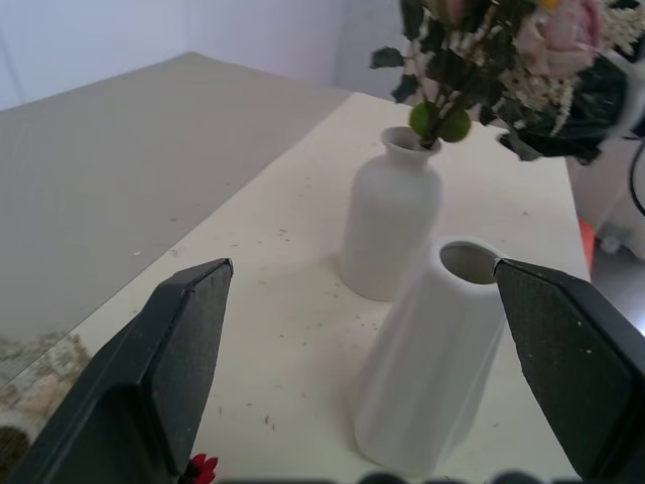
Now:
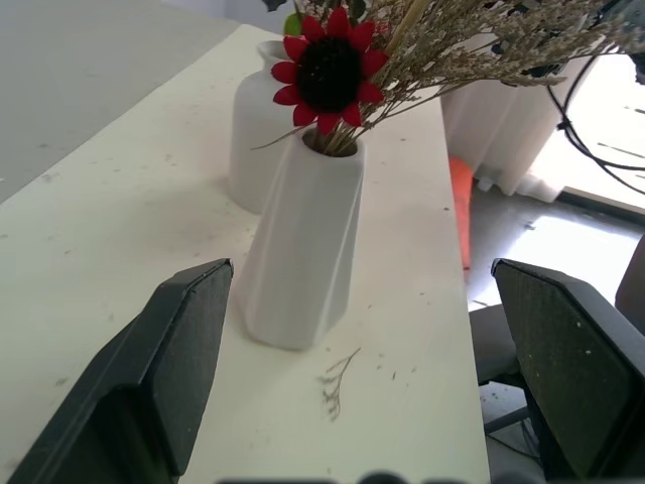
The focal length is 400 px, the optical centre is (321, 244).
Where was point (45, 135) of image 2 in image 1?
[176, 209]
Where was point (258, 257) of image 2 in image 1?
[378, 373]
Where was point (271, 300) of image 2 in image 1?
[389, 423]
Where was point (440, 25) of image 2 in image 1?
moved
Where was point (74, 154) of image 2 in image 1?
[198, 228]
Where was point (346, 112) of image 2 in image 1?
moved
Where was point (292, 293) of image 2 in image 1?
[415, 420]
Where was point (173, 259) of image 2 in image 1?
[283, 347]
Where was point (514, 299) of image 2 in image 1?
on the gripper
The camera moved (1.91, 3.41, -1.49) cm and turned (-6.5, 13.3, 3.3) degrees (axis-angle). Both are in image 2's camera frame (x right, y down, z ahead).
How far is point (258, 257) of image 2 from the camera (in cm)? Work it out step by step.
Same point in image 1: (378, 373)
Lens distortion: small
With the camera's turn undone = (378, 373) rotated by (6.5, -13.3, -3.3) degrees = (290, 323)
Shift in y = 323 - 257 = 66 px
Pixels from centre = 323 - 244 = 79 px
Depth = (focal length * move down - pixels from centre * move ahead) / shift = (400 * 3.41 - 79 * (-1.49)) / 66 = (1364 - (-117.71)) / 66 = 1481.71 / 66 = 22.5 cm
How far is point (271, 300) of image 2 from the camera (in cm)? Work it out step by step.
Same point in image 1: (389, 423)
Lens distortion: small
With the camera's turn undone = (389, 423) rotated by (6.5, -13.3, -3.3) degrees = (303, 367)
Shift in y = 367 - 300 = 67 px
Pixels from centre = 367 - 244 = 123 px
Depth = (focal length * move down - pixels from centre * move ahead) / shift = (400 * 3.41 - 123 * (-1.49)) / 67 = (1364 - (-183.27)) / 67 = 1547.27 / 67 = 23.1 cm
